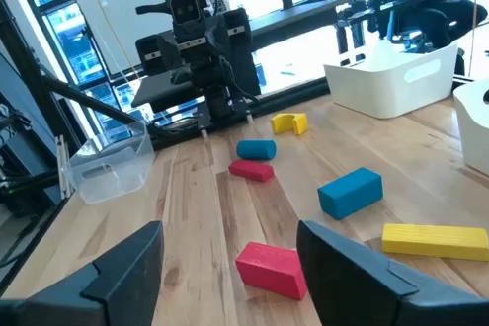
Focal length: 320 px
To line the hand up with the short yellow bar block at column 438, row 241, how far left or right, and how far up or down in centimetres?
18.0 to the right / 8.3 down
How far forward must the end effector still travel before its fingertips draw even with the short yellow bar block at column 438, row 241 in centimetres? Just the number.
12.9
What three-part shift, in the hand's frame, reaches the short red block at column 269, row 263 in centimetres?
4.6 to the right / 11.3 down / 14.2 forward
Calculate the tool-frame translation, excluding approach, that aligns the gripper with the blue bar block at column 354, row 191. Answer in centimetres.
14.6 to the right / 7.4 down
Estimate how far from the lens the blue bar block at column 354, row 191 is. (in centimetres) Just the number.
33.4
